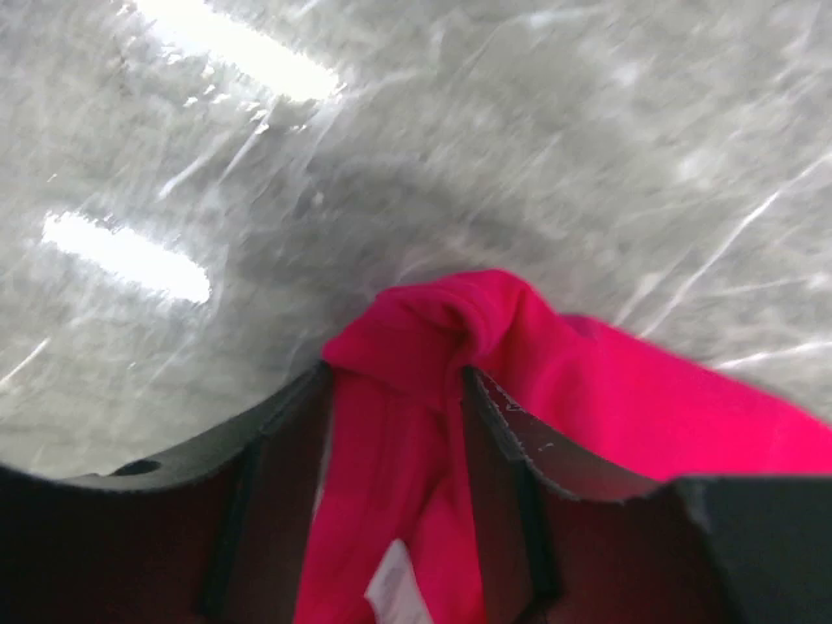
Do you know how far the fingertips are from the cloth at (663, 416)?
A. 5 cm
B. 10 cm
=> B
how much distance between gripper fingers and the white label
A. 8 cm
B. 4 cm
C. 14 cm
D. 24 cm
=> A
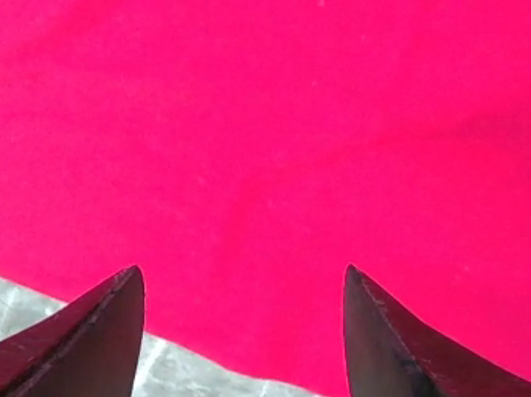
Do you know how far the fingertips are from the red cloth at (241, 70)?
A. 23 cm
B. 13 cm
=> B
